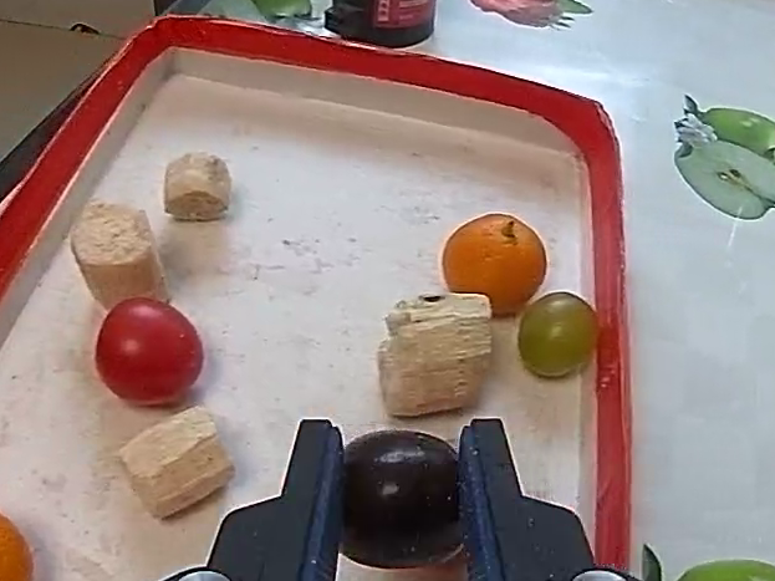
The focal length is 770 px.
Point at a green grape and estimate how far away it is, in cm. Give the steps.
Location: (557, 335)
Opposite edges: (558, 291), (558, 380)
Apparent span = 380 - 291 = 89 px
True span ≈ 2.8 cm
Depth = focal length * true span / apparent span = 770 * 2.8 / 89 = 24.2 cm
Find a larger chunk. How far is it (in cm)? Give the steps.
Location: (433, 351)
Opposite edges: (431, 296), (441, 413)
Apparent span = sqrt((441 - 431)^2 + (413 - 296)^2) = 117 px
True span ≈ 3.4 cm
Depth = focal length * true span / apparent span = 770 * 3.4 / 117 = 22.4 cm
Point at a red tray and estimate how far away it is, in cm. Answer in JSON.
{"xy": [611, 301], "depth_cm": 24.7}
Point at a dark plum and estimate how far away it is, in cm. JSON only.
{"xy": [402, 500], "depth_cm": 11.8}
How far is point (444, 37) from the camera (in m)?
0.410
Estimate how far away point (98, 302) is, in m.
0.251
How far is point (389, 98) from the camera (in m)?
0.331
